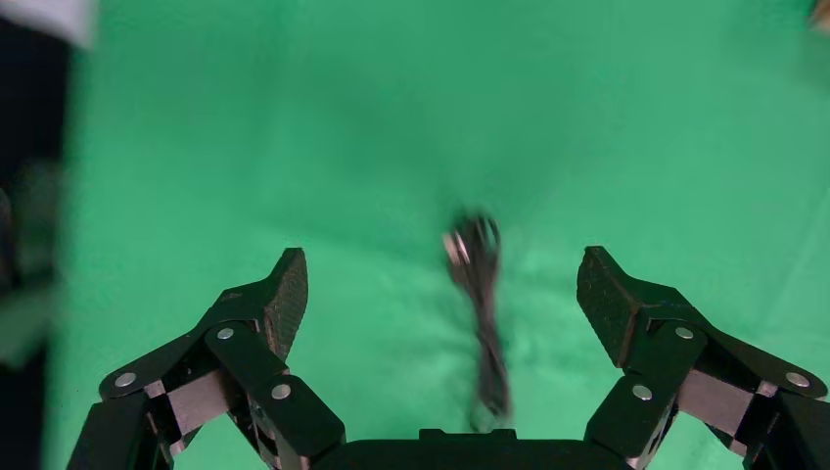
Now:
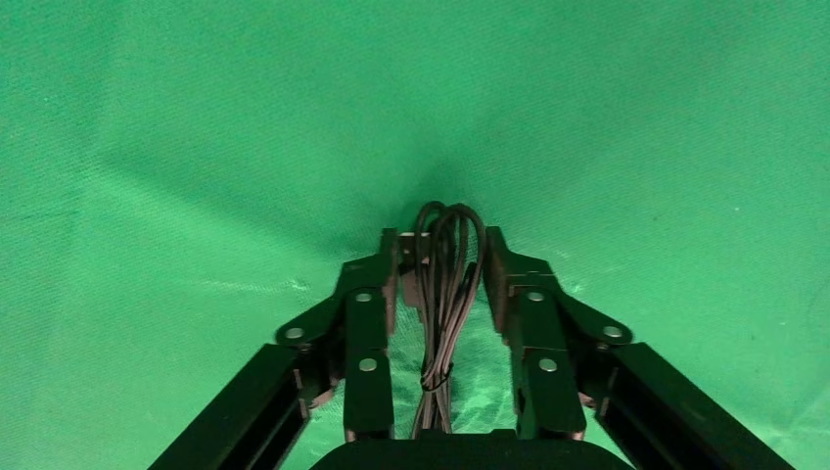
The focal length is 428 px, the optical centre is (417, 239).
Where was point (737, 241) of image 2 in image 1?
[640, 217]
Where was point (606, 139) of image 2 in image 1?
[539, 172]
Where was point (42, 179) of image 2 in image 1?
[216, 259]
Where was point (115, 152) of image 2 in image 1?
[255, 235]
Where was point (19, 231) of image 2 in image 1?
[202, 294]
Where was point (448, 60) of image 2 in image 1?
[437, 147]
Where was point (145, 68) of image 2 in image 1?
[269, 185]
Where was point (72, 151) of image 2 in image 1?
[232, 239]
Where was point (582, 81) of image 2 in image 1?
[516, 143]
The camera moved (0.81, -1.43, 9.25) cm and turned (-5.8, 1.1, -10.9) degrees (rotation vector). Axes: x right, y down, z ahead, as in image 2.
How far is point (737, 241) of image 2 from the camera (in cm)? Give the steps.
In image 1: (640, 217)
Lens distortion: small
Without the rotation = (640, 217) rotated by (5.8, -1.1, 10.9) degrees = (635, 216)
Disparity in x = 635 - 737 = -102 px
Pixels from centre = 635 - 417 = 218 px
Depth = (focal length * move right - pixels from centre * move ahead) / disparity = (428 * 0.81 - 218 * 9.25) / (-102) = (346.68 - 2016.5) / (-102) = -1669.82 / (-102) = 16.4 cm
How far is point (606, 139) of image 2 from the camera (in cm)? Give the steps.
In image 1: (539, 172)
Lens distortion: small
Without the rotation = (539, 172) rotated by (5.8, -1.1, 10.9) degrees = (547, 152)
Disparity in x = 547 - 606 = -59 px
Pixels from centre = 547 - 417 = 130 px
Depth = (focal length * move right - pixels from centre * move ahead) / disparity = (428 * 0.81 - 130 * 9.25) / (-59) = (346.68 - 1202.5) / (-59) = -855.82 / (-59) = 14.5 cm
